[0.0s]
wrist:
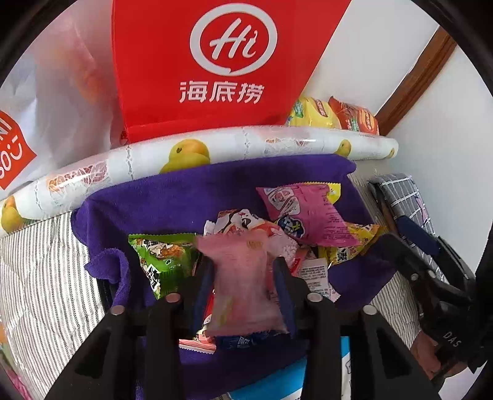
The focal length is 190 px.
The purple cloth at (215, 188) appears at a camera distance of 203 millimeters.
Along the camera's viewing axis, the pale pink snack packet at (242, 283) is 109 millimeters out.
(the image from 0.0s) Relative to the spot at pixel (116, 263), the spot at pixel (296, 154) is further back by 107 millimeters.
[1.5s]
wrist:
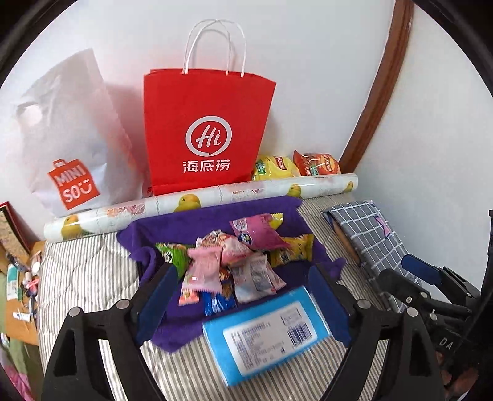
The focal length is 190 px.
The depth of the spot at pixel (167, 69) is 265 millimeters.
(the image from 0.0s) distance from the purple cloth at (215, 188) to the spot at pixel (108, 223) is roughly 119 millimeters
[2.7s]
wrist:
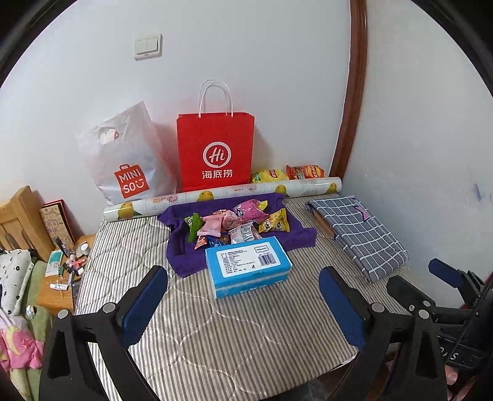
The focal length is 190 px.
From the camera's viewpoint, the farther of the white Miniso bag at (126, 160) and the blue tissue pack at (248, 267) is the white Miniso bag.
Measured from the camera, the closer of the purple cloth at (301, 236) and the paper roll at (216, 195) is the purple cloth.
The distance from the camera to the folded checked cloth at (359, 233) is 488 millimeters.
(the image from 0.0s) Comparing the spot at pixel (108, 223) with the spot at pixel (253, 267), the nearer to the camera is the spot at pixel (253, 267).
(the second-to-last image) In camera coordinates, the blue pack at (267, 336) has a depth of 198 millimeters.
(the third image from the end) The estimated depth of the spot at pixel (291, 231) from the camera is 178 millimeters.
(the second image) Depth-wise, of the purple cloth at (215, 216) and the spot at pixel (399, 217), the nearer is the purple cloth at (215, 216).
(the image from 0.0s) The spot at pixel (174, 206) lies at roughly 188 millimeters from the camera.
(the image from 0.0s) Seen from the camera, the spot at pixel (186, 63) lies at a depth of 130 millimeters.
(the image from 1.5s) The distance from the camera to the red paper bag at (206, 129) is 302 millimeters.
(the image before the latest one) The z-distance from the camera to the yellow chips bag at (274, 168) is 482 millimeters.
